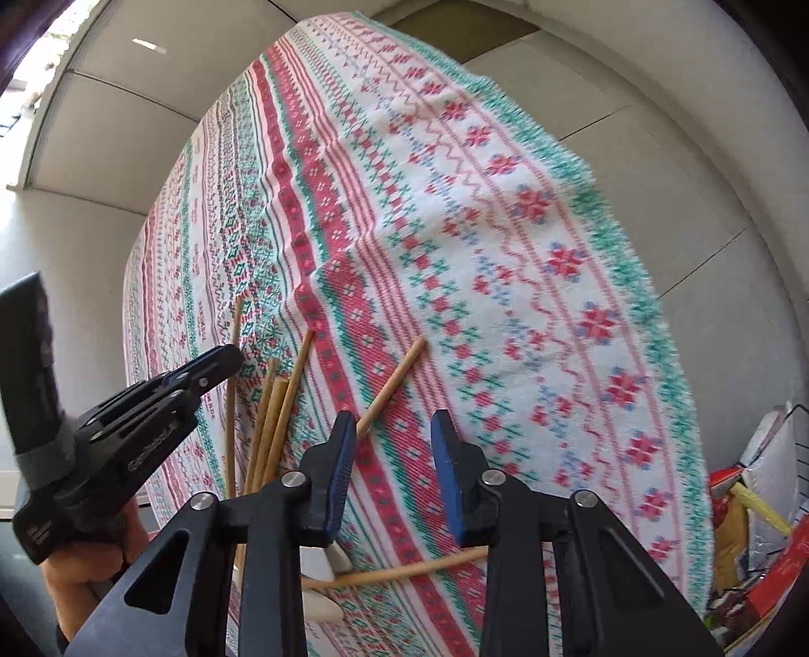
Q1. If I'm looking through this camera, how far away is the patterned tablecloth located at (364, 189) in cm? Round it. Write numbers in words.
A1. sixteen centimetres

